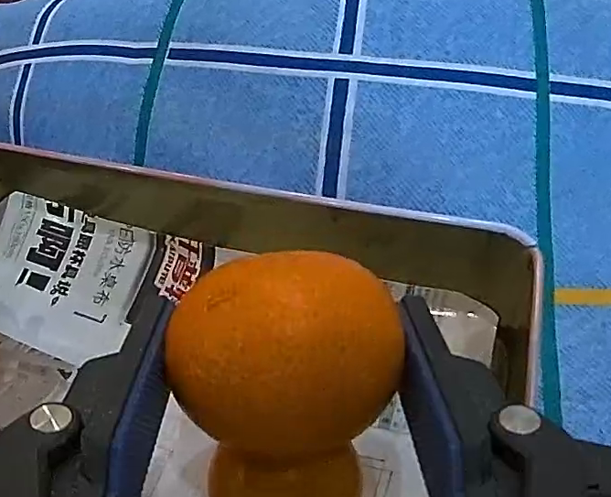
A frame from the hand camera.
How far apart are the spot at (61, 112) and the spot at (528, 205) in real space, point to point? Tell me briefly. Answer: Looks like 19.9 cm.
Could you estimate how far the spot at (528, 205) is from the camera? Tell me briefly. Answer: 18.8 cm or so.
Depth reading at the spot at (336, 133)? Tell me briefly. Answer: About 20.4 cm.
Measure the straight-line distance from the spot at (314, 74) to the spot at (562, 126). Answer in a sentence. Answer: I'd say 9.8 cm.
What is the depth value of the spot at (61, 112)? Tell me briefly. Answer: Looks like 23.1 cm.
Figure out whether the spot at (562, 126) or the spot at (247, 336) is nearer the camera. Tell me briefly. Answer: Going with the spot at (247, 336).
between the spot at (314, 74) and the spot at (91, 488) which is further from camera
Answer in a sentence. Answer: I'd go with the spot at (314, 74).
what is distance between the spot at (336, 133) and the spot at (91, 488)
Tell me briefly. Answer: Straight line: 16.0 cm.
